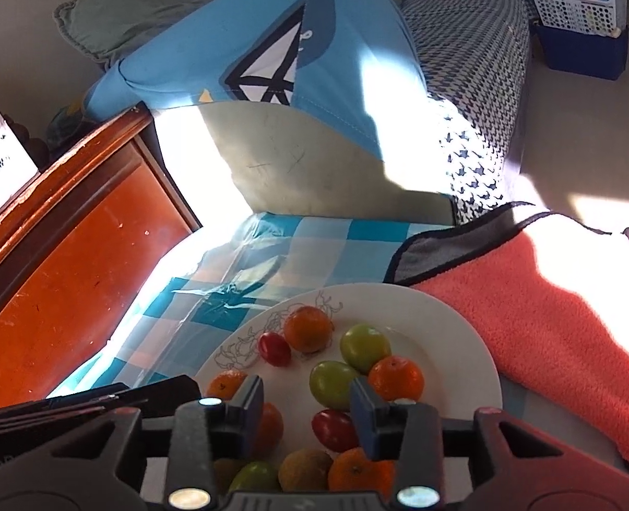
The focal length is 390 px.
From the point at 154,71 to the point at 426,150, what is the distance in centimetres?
27.8

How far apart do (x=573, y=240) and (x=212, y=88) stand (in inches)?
12.45

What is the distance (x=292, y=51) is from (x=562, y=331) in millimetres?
266

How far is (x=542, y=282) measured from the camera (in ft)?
0.67

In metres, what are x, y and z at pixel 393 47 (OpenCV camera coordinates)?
(0.058, -0.155, 0.254)

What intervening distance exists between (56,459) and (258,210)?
0.39 meters

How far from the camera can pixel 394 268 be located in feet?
0.96

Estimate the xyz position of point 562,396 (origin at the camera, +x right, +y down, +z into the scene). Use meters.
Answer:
(0.127, 0.068, 0.158)

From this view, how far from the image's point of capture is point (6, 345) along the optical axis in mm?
284

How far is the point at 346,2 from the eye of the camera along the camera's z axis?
0.23 meters

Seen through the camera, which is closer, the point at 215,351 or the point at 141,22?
the point at 215,351

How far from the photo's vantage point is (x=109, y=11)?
0.57 m

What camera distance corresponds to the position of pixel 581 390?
0.15 metres

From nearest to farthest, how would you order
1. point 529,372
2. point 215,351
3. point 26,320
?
point 529,372 → point 215,351 → point 26,320

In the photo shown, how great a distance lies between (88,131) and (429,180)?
18.15 inches

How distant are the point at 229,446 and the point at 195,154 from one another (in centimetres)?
38.5

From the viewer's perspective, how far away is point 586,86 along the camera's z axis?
3.605 feet

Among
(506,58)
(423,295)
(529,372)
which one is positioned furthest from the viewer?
(506,58)

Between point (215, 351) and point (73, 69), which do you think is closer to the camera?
point (215, 351)

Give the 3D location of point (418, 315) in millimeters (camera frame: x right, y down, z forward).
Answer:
(66, 37, 236)

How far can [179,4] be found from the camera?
2.203 ft

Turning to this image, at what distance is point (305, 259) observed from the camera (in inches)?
13.72
